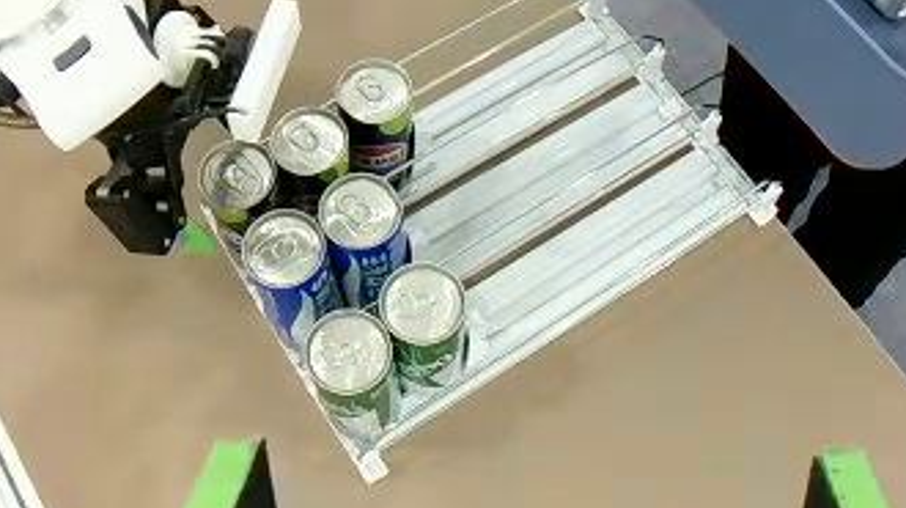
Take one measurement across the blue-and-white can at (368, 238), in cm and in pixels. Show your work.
Real size ≈ 4.5 cm
Opposite edges: (329, 248), (401, 230)
Size in pixels = √((401 − 329)² + (248 − 230)²) = 74 px
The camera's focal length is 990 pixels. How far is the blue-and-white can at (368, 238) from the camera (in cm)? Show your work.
Distance = focal length × real size / size in pixels = 990 × 4.5 / 74 = 60.2 cm
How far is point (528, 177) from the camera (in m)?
0.774
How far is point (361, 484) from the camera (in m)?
0.667
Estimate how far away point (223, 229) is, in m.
0.654
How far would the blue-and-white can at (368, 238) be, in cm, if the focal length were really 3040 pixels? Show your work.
Distance = focal length × real size / size in pixels = 3040 × 4.5 / 74 = 184.9 cm
